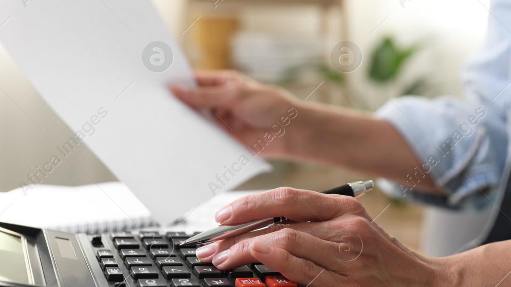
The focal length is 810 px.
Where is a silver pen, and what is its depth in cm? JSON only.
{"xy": [267, 222], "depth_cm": 47.7}
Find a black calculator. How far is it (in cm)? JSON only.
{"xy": [115, 275], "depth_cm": 43.7}
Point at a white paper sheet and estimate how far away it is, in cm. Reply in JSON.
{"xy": [99, 58], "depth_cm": 59.0}
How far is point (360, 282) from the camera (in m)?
0.454
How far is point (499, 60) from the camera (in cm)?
80.2
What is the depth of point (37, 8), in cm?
55.9
